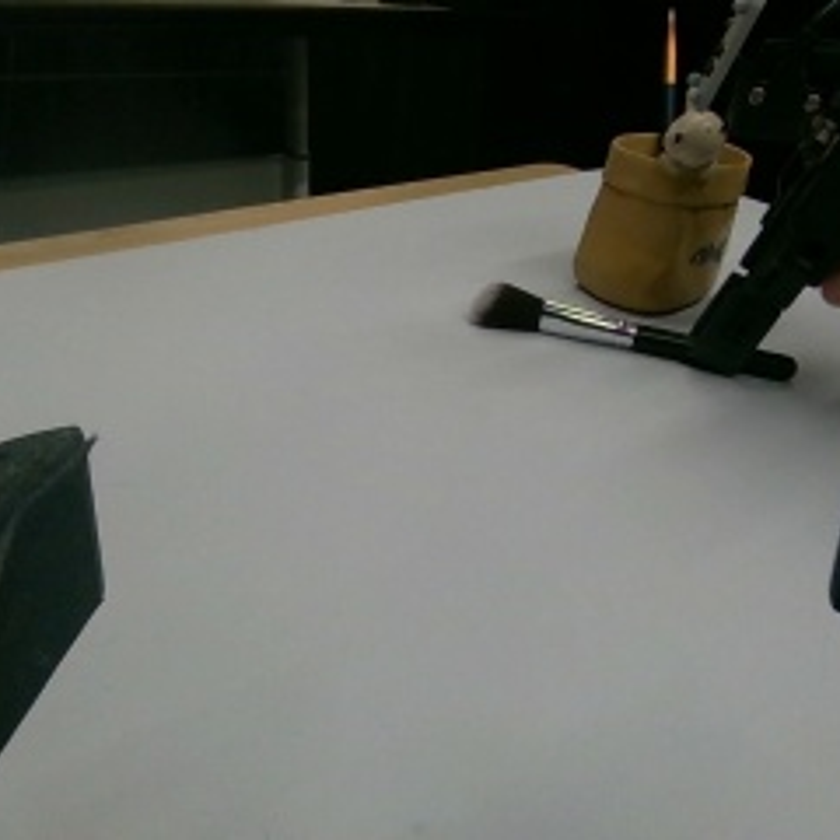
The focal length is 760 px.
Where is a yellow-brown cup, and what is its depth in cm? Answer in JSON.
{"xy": [663, 218], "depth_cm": 38.1}
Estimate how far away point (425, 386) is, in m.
0.330
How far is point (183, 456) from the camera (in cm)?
27.6
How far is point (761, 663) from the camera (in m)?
0.212
